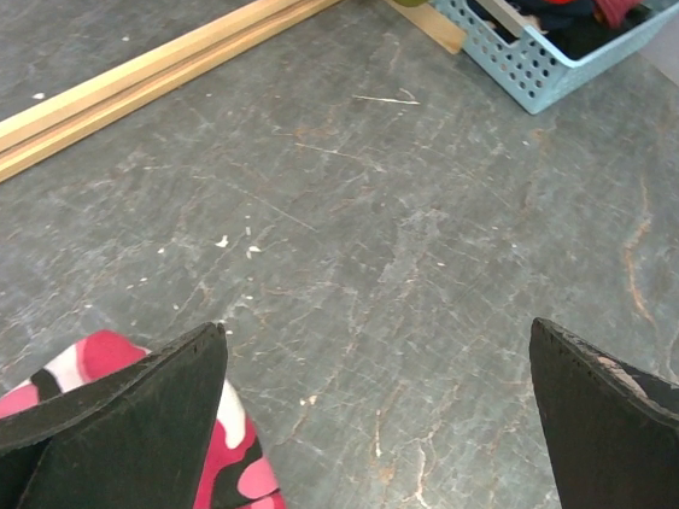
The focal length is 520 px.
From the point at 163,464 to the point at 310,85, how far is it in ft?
1.524

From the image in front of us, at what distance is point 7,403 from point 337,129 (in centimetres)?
33.6

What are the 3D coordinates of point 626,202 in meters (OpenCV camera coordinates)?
(0.306, -0.056, 0.531)

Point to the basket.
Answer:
(587,53)

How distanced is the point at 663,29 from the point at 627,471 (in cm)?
76.7

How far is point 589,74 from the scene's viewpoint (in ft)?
1.871

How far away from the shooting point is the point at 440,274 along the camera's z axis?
44.7 cm

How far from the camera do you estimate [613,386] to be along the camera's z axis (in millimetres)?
91

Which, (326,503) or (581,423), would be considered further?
(326,503)

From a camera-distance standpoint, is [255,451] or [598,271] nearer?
[255,451]

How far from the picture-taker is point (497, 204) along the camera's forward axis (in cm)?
49.6

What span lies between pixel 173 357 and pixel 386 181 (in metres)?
0.388

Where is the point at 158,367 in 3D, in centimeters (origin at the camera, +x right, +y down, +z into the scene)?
(-3.6, 2.3, 10.9)

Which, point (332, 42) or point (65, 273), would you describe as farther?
point (332, 42)

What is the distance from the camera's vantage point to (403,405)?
15.26 inches

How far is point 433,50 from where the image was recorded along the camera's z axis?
583 millimetres

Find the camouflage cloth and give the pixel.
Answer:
(111,357)

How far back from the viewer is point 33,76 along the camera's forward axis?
0.467 m

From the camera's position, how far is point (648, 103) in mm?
618
